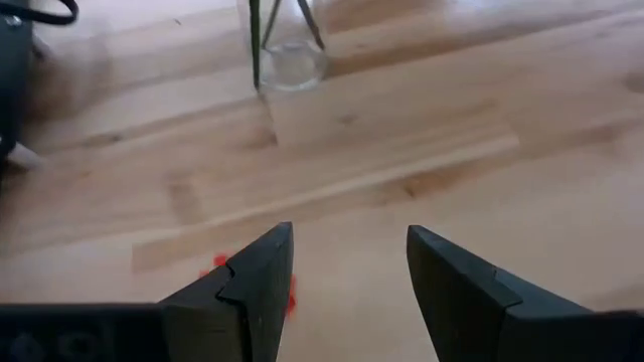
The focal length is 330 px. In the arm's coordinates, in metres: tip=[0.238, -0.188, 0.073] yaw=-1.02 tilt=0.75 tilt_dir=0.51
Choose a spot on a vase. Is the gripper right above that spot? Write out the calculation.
Vase: pixel (283, 24)
Going straight down, the gripper lands at: (338, 272)
Offset right in the image ≈ -0.039 m
Offset up in the image ≈ 0.196 m
Image right, in the arm's axes = (cos(yaw), sin(yaw)) = (cos(-1.02), sin(-1.02)) = (0.523, -0.852)
Image up, in the arm's axes = (-sin(yaw), cos(yaw)) = (0.852, 0.523)
Move = offset right × image right + offset up × image up = -0.039 × (0.523, -0.852) + 0.196 × (0.852, 0.523) = (0.147, 0.136) m
Target = tip + move = (0.238, -0.188) + (0.147, 0.136) = (0.385, -0.052) m
Length of the move = √(0.147² + 0.136²) = 0.200 m
Lined up (within 0.02 m)? 0.200 ≥ 0.02, so no
